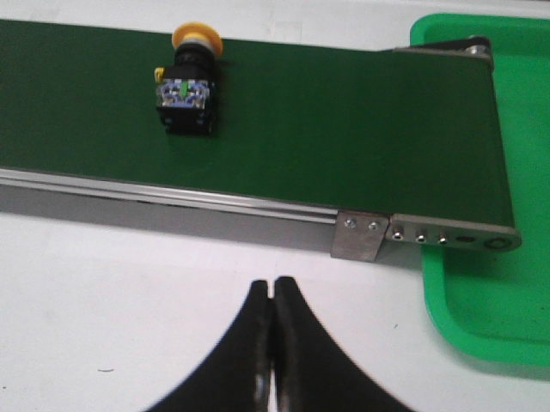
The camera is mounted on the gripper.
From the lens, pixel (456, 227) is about 25.9 centimetres away.
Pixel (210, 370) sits 7.1 centimetres from the camera.
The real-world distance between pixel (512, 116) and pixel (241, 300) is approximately 30.0 centimetres.
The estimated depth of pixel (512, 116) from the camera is 39.5 centimetres.
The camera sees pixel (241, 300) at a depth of 31.1 centimetres.
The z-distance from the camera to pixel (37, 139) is 30.1 centimetres.
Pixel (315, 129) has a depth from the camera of 30.4 centimetres.
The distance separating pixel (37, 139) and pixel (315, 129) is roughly 19.7 centimetres.
